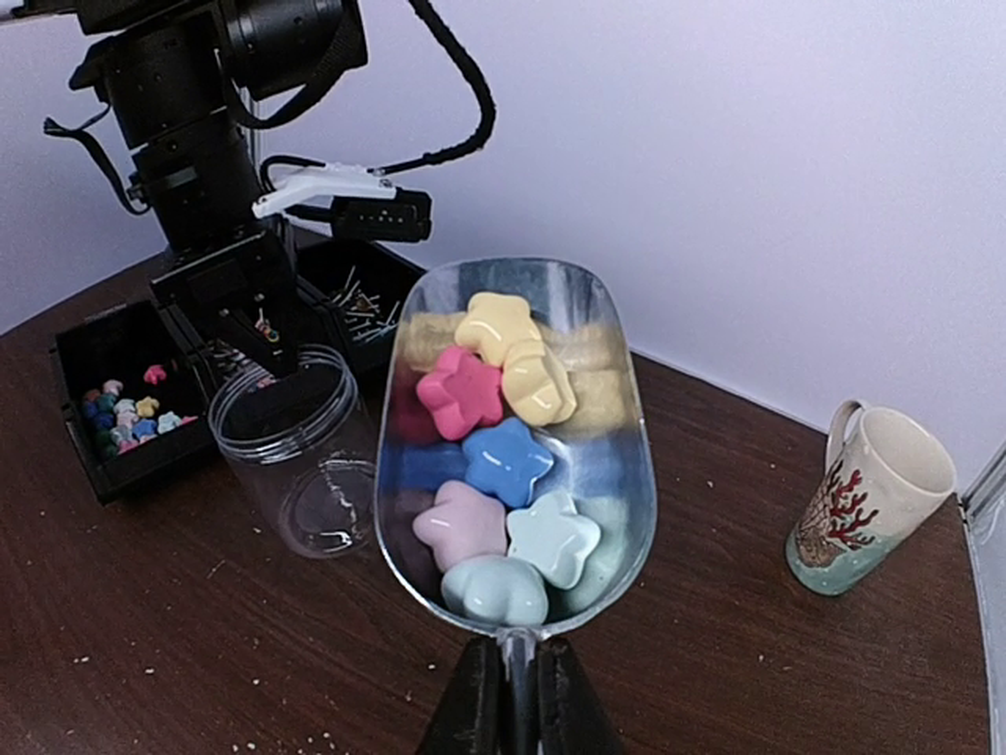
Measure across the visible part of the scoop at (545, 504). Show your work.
Actual size ≈ 5.7 cm
Opposite edges: (376, 504), (656, 504)
Size in the image = 656 - 376 = 280 px
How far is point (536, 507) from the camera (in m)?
0.124
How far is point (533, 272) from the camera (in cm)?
15.5
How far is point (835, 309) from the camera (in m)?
0.492
